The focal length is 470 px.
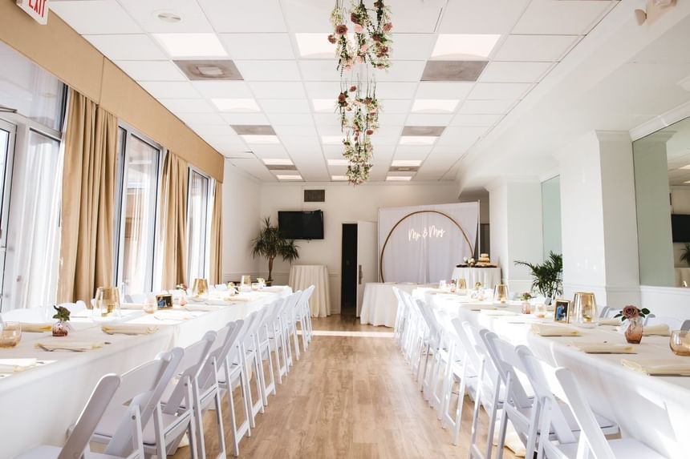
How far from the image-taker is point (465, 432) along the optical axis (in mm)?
3359

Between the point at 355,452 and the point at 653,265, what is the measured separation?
466 cm

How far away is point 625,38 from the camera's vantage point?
3748 mm

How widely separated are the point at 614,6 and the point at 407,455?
3741 mm

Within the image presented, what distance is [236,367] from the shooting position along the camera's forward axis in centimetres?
328

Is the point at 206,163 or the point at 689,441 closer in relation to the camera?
the point at 689,441

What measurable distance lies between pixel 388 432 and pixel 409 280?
7595mm

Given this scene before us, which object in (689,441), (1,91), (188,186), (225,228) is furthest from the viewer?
(225,228)

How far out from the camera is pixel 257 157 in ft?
30.3

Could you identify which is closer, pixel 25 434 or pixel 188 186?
pixel 25 434

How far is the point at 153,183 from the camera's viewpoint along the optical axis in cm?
682

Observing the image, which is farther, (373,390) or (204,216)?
(204,216)

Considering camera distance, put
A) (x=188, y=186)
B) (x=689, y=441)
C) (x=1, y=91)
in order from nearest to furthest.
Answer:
(x=689, y=441)
(x=1, y=91)
(x=188, y=186)

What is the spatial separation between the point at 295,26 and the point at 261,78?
1231mm

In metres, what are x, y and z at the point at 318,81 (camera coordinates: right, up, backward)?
(-0.31, 1.70, -5.32)

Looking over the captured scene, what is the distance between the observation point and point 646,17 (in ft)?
11.2

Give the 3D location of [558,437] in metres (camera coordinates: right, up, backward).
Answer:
(0.92, -0.90, -2.00)

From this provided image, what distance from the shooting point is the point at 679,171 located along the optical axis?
5414mm

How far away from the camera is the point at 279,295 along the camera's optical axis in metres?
6.57

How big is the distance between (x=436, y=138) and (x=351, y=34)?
12.4 ft

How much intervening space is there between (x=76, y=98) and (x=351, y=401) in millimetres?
3972

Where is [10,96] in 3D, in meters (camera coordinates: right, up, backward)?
(-2.92, 1.17, -4.07)

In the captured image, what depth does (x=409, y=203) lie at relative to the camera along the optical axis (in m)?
11.9
